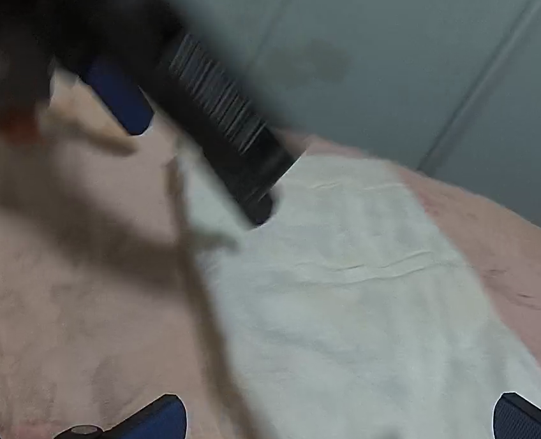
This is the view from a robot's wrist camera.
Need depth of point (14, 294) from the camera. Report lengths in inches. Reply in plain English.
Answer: In this image, the depth of point (14, 294) is roughly 6.4 in.
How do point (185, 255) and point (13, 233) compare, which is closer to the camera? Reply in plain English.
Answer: Comparing point (185, 255) with point (13, 233), the nearer to the camera is point (13, 233).
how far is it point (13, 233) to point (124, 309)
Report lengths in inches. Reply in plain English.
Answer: Between point (13, 233) and point (124, 309), the distance is 2.5 in.
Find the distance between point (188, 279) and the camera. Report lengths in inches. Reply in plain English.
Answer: The camera is separated from point (188, 279) by 8.4 in.
